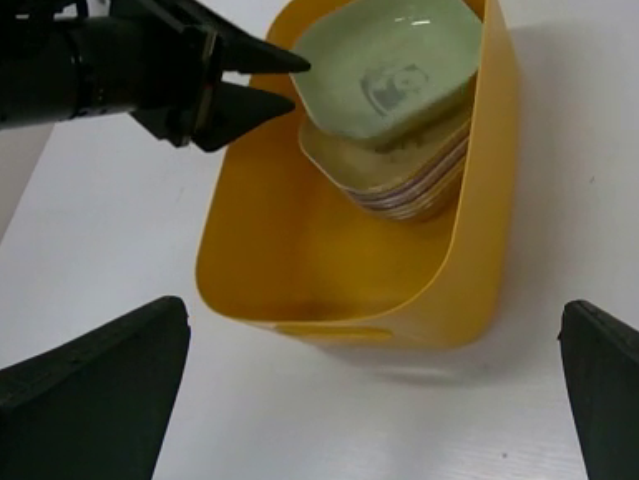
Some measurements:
For this image, is the surface at x=530, y=318 less than 80 cm away from the camera? Yep
Estimate depth: the surface at x=219, y=221. (in centimeters) No need to be exact. 51 cm
Tell me the distance from the camera to the surface at x=521, y=183. (in centimeters) No need to be exact. 50 cm
What is the distance between the camera and the surface at x=9, y=276, in centimeters? No need to be exact. 84 cm
Can you tell how far the surface at x=204, y=133 is from the camera, in centimeters? No need to be exact. 43 cm
The surface at x=541, y=273 is how far from the camera, in centimeters? No need to be exact. 46 cm
What's the 3D distance the surface at x=204, y=133 to the surface at x=530, y=318, in centimeters? No need to be exact. 25 cm
Between the surface at x=219, y=221 and the surface at x=541, y=273, how far is it, in centimeters? No need to be exact. 24 cm
